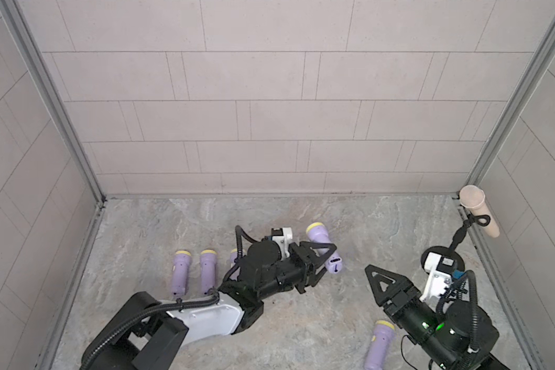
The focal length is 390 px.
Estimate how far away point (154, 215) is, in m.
1.152
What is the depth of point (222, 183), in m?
1.215
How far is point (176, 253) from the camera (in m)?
1.031
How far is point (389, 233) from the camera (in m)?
1.123
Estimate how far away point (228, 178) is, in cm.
120.5
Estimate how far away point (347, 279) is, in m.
1.022
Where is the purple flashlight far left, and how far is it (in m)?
(183, 257), 1.004 m
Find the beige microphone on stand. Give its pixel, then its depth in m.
(472, 196), 0.823 m
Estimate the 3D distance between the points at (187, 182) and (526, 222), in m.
0.944
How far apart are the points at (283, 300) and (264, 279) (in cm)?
29.6
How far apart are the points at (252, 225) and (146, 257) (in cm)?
31.2
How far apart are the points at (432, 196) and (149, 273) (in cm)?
88.0
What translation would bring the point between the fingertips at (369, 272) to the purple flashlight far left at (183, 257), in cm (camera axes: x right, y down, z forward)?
-40.7, -0.3, 29.4
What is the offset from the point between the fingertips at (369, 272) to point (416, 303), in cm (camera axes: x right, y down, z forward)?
5.7, 4.2, -7.7
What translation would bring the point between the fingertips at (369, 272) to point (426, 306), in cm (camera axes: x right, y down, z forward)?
7.4, 4.8, -7.5
